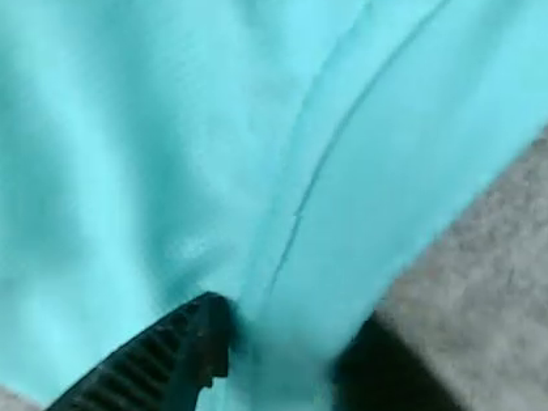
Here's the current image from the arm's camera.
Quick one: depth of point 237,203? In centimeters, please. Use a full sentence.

In this image, the depth of point 237,203 is roughly 12.7 cm.

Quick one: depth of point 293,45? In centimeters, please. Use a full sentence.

In this image, the depth of point 293,45 is roughly 11.0 cm.

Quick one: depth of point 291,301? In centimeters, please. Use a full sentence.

In this image, the depth of point 291,301 is roughly 12.5 cm.

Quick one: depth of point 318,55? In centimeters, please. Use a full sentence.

In this image, the depth of point 318,55 is roughly 10.9 cm.

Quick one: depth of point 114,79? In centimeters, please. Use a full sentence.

In this image, the depth of point 114,79 is roughly 11.8 cm.

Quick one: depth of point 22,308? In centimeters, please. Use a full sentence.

In this image, the depth of point 22,308 is roughly 14.8 cm.

